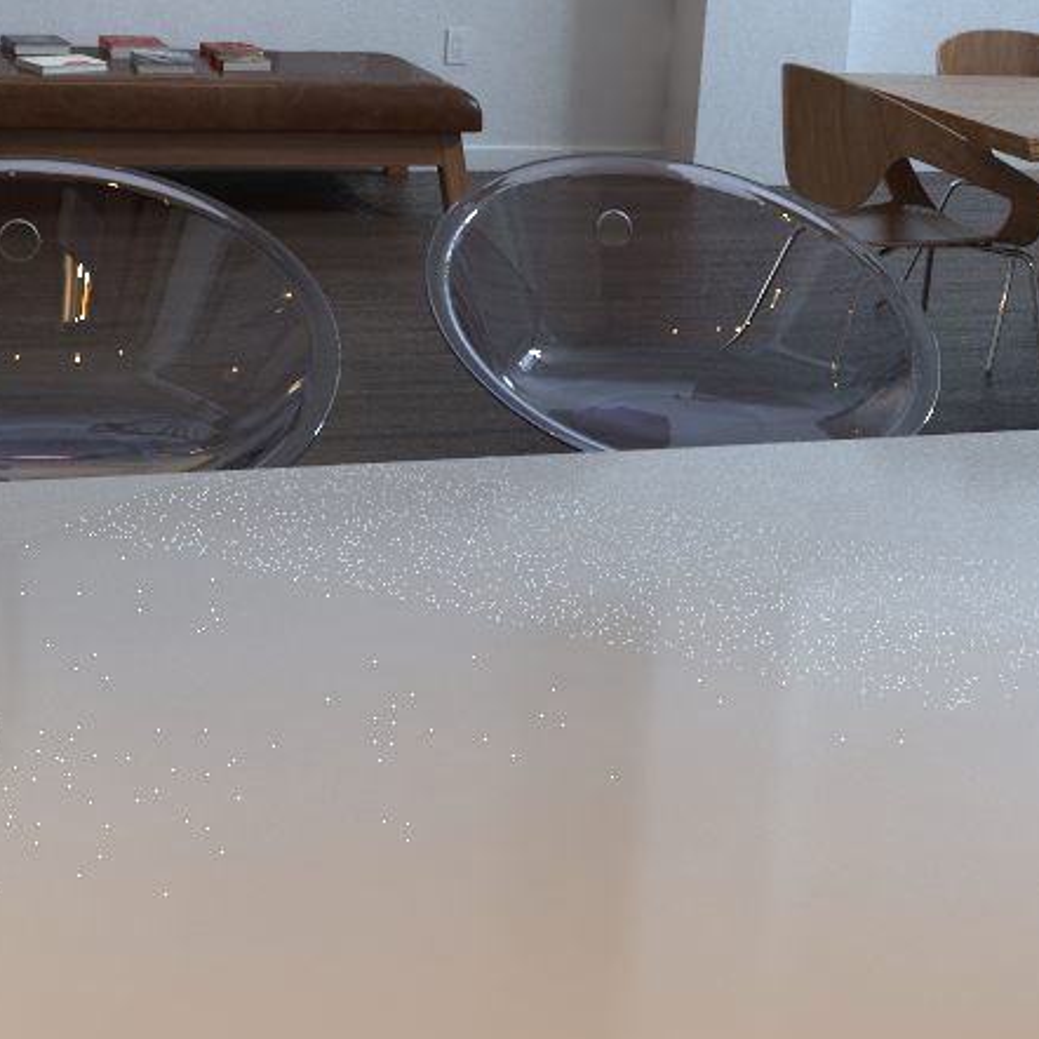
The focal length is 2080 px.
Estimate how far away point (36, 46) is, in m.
6.88
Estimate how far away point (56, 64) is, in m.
6.54
